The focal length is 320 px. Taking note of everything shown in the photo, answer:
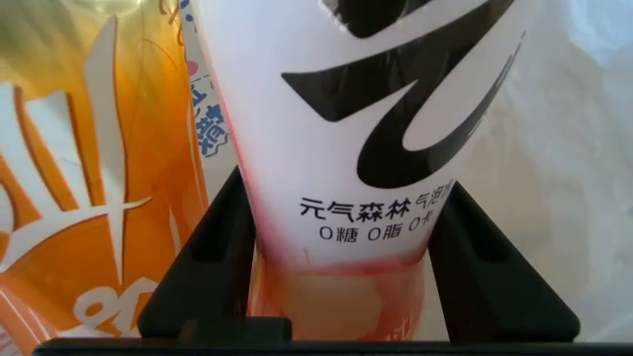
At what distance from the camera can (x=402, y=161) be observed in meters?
0.063

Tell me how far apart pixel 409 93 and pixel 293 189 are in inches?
1.18

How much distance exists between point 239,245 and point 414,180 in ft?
0.151

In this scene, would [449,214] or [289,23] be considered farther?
[449,214]

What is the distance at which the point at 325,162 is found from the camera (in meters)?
0.061

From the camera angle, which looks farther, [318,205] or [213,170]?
[213,170]

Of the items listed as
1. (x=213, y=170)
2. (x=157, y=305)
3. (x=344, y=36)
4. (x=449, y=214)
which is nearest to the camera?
(x=344, y=36)

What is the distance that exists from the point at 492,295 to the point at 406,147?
0.038 m

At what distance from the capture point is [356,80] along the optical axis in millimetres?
51

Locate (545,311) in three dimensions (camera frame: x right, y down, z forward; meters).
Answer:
(0.047, 0.027, 0.066)

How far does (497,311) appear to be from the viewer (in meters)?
0.066

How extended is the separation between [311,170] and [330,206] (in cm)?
1.0

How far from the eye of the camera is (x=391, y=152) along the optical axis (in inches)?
2.39

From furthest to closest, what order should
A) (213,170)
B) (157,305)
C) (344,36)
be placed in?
(213,170), (157,305), (344,36)

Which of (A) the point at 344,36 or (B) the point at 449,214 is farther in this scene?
(B) the point at 449,214

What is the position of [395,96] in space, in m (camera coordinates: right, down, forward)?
(0.013, -0.014, 0.053)

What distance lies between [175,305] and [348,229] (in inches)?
1.57

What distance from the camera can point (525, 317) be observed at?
0.212 feet

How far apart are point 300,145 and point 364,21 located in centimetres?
2.4

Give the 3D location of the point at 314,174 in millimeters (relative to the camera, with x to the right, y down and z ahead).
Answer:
(0, -1, 64)

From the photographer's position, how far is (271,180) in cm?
6.9

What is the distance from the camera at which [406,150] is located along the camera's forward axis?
0.200 ft

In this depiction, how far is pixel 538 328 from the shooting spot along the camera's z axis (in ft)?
0.206
